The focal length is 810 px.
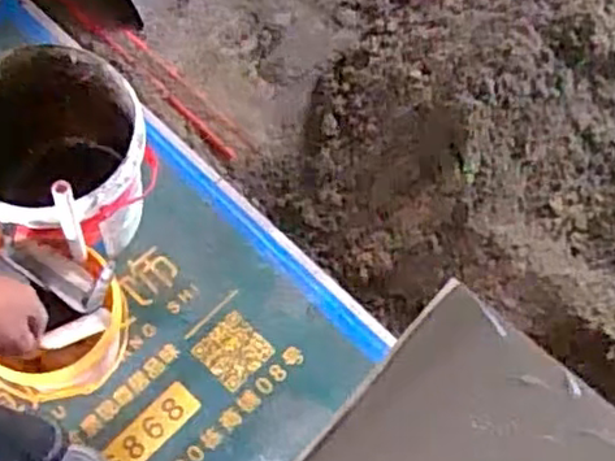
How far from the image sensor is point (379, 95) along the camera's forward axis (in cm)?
174.9

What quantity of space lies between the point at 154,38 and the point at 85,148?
38.1 cm

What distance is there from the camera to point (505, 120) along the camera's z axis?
1.666 metres

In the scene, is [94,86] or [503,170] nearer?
[94,86]

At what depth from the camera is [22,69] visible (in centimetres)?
140.7

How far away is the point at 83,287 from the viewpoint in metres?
1.243

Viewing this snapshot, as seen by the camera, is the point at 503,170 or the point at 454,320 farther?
the point at 503,170

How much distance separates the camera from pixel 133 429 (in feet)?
4.713

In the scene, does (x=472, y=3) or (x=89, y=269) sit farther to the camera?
(x=472, y=3)

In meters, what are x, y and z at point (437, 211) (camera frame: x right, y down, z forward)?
(0.253, -0.038, 1.639)

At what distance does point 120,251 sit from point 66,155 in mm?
217

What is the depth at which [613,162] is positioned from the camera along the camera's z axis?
1789 millimetres

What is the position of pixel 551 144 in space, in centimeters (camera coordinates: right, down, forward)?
(49.2, -17.4, 171.9)

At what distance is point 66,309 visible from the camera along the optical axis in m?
1.254

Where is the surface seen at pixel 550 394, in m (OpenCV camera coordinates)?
(0.342, 0.232, 1.195)

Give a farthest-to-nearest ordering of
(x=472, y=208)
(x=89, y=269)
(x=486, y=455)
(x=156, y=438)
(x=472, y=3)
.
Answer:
(x=472, y=3)
(x=472, y=208)
(x=156, y=438)
(x=89, y=269)
(x=486, y=455)

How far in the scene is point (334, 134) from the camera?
171.7 centimetres

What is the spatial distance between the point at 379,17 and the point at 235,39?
32.6cm

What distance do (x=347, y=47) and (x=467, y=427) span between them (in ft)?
3.175

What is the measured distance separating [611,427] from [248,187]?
2.697 ft

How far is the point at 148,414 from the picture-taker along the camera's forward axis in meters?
1.455

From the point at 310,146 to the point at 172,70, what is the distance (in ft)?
1.126

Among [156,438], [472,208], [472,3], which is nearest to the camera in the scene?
[156,438]
